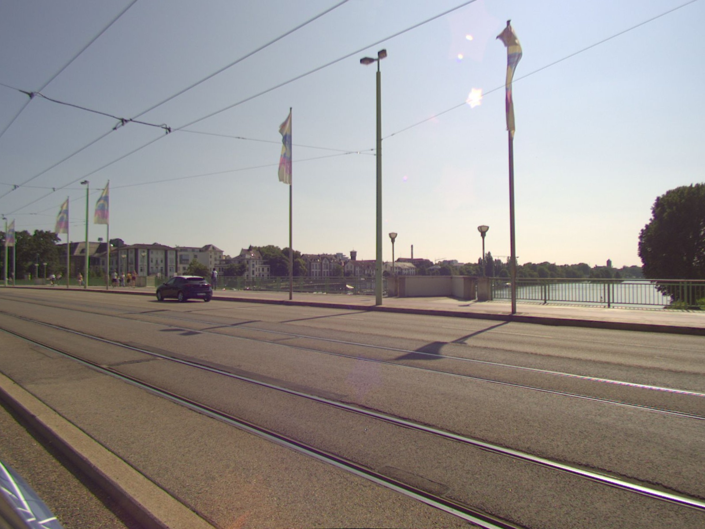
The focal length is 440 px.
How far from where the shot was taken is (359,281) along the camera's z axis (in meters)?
26.0

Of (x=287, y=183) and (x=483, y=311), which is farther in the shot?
(x=287, y=183)

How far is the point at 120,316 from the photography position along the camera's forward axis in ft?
48.4

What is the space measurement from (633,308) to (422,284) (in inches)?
399

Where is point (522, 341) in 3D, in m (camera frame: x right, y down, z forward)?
(3.71, 1.63, 9.53)

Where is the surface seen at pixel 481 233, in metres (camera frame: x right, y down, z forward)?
(6.15, -1.44, 20.76)

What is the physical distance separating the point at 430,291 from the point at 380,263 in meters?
5.76

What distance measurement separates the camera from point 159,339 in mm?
9298

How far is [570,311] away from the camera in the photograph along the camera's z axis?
50.2ft

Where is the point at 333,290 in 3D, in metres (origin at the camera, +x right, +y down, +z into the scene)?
(-1.14, 1.55, 27.34)

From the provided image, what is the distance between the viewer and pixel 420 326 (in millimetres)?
12577

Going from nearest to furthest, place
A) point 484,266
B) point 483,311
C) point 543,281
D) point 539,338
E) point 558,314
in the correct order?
point 539,338
point 558,314
point 483,311
point 543,281
point 484,266

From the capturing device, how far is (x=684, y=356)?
7857 millimetres

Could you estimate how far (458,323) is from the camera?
534 inches

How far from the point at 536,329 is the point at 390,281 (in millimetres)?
12530

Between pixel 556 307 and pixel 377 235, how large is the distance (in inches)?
300

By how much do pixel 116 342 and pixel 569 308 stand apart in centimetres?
1470

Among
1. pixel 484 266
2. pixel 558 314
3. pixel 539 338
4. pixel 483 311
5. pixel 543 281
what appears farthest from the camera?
pixel 484 266

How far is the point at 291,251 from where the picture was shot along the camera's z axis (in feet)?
75.8

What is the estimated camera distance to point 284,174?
73.8ft

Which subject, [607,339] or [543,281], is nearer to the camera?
[607,339]

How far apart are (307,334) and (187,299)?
15.6 meters

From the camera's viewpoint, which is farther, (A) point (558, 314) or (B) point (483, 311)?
(B) point (483, 311)
